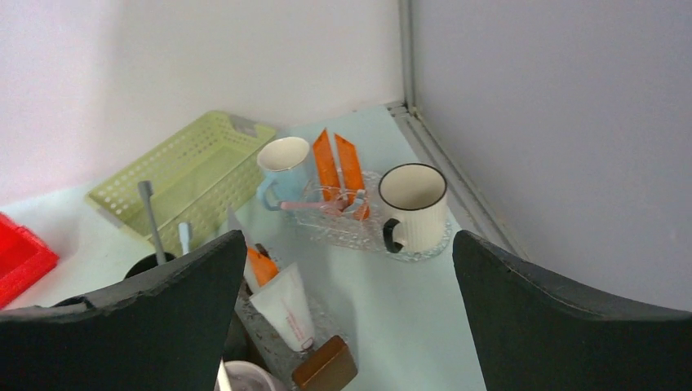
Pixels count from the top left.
Q1. distance left right from fingers to the white toothpaste tube located at (280, 301)? Answer in millimeters. No need to be exact. Positive means right.
A1. -60

Q2. Does the blue mug located at (284, 156) appear on the right-hand side relative to the gripper? Return a boolean.
A2. false

Q3. Moving forward 80 millimetres along where it's aimed, does the hand stay short of the white toothpaste tube located at (280, 301)? Return a boolean.
A3. false

Q4. From the camera, how far is the white mug located at (411, 187)? Answer in millimeters. No need to be exact.
A4. 474

Q5. In this wrist-cam shot, is the white mug located at (411, 187) on the left or the right side of the fingers?
A5. right

Q6. Moving forward 780 millimetres along where it's aimed, does the hand stay short of the blue mug located at (284, 156)? Return a boolean.
A6. false

